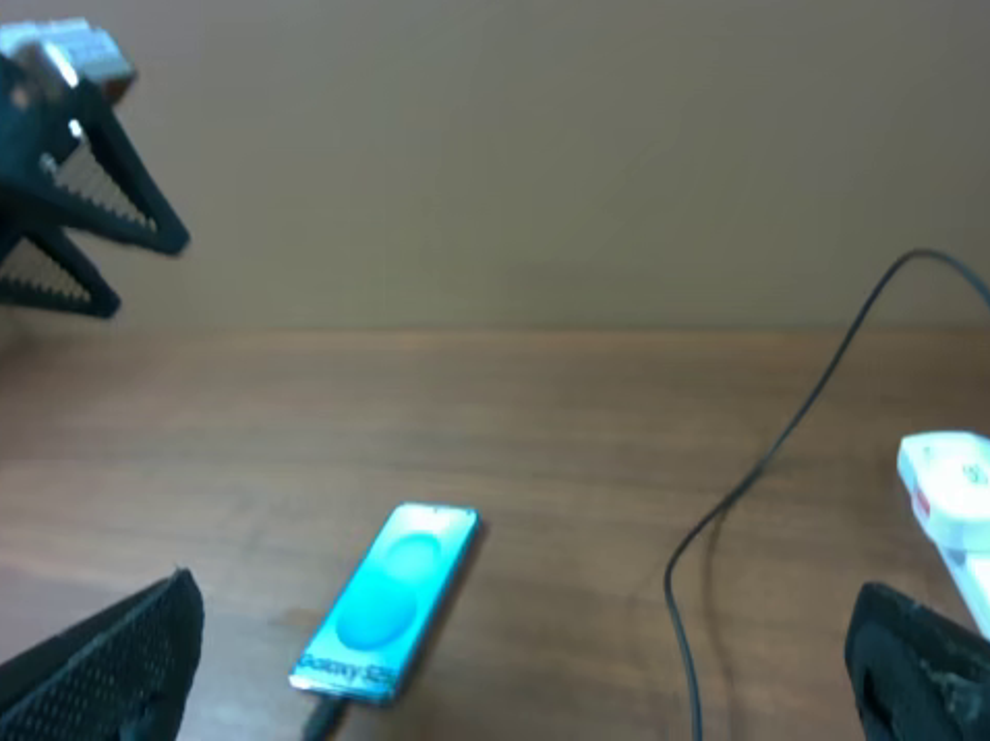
Relative to my fingers, the phone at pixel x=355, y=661 is on my left.
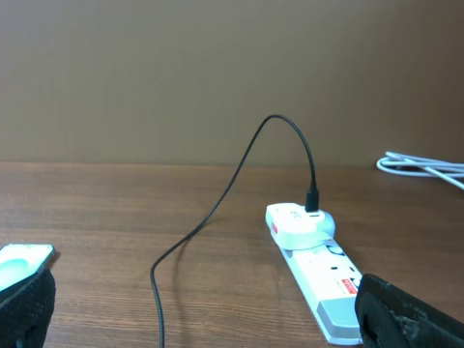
Relative to my fingers, the phone is on my left.
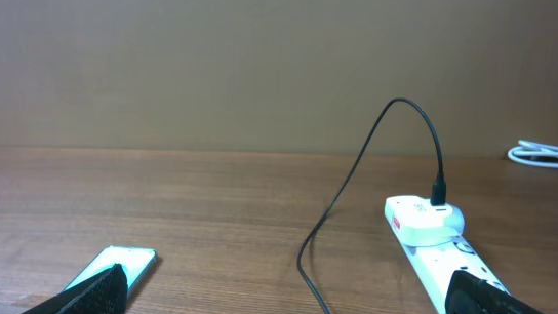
Relative to my fingers, the phone is on my left.
